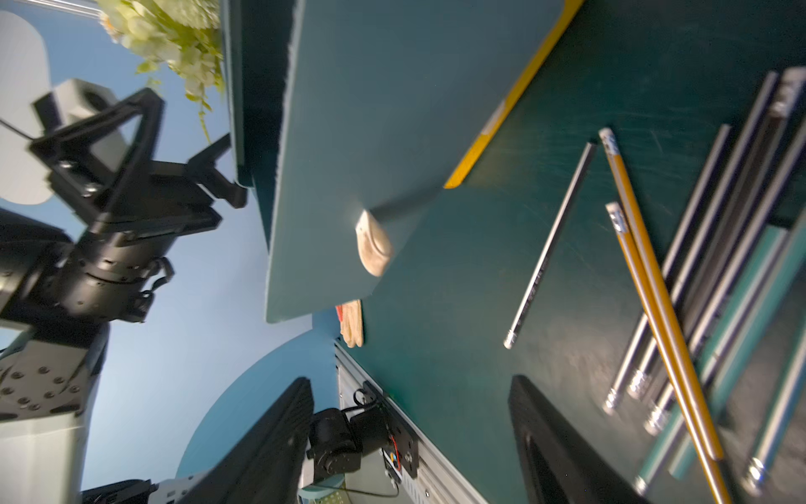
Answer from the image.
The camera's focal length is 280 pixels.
- fingertip-to-yellow pencil at pixel (712, 471) distance: 19.8cm.
